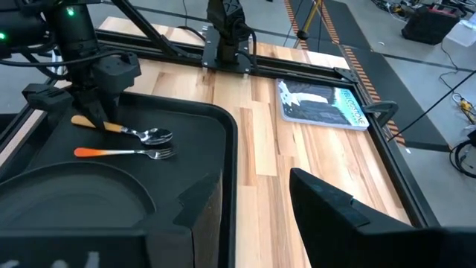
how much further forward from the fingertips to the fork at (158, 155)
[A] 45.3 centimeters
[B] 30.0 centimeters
B
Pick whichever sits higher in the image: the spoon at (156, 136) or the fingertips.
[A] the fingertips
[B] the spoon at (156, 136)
B
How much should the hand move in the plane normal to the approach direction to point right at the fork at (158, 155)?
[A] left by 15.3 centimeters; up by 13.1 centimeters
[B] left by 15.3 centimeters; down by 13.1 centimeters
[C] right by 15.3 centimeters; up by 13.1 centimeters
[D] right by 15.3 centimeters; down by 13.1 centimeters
B
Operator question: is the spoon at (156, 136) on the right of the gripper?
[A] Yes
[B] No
B
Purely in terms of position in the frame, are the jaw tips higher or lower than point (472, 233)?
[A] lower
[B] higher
B
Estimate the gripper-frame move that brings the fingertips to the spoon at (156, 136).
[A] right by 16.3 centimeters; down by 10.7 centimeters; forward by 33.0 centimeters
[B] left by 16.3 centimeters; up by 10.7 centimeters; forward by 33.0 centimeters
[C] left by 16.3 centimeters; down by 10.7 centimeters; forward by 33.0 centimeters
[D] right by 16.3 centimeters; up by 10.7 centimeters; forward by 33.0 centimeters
C
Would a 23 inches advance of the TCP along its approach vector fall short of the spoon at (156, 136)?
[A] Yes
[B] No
B
